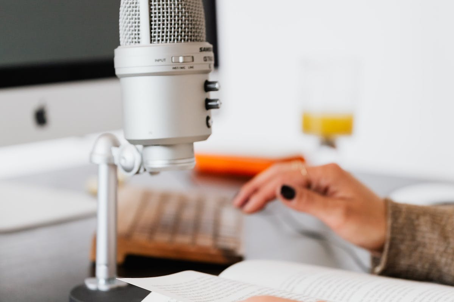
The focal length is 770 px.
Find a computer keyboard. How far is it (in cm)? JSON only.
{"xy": [177, 226], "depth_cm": 75.7}
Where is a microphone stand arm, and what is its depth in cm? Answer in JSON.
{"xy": [108, 205], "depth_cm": 62.8}
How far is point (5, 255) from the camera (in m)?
0.75
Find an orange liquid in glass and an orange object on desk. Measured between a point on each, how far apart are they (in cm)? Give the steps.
Orange liquid in glass: at (327, 124), depth ≈ 118.9 cm
Orange object on desk: at (237, 164), depth ≈ 111.8 cm
Offset across the image ≈ 15.3 cm
Depth offset = 118.9 - 111.8 = 7.1 cm
Distance = √(offset across the image² + depth offset²) = √(15.3² + 7.1²) = 16.9 cm
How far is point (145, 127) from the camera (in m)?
0.60
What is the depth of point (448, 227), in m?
0.73
